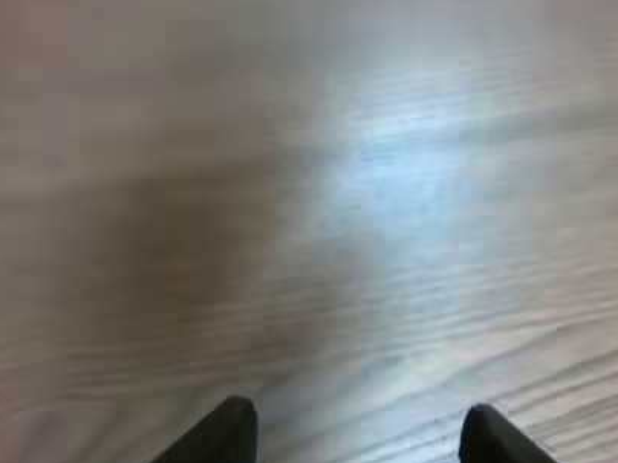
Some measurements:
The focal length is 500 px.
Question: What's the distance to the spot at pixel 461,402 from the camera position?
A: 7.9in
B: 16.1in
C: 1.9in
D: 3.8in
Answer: A

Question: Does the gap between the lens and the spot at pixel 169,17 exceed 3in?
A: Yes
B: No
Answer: A

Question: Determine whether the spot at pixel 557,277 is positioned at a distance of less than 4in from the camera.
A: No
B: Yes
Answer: A

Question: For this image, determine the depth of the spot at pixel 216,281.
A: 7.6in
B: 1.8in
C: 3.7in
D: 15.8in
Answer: A

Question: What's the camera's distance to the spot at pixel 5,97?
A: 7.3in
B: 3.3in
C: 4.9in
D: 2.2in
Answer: A

